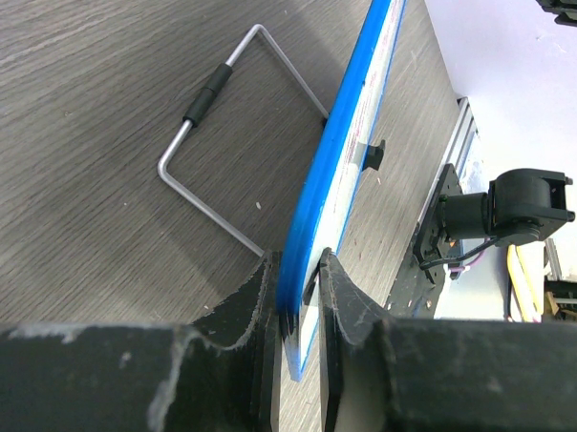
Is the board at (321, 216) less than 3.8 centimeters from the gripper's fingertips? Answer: no
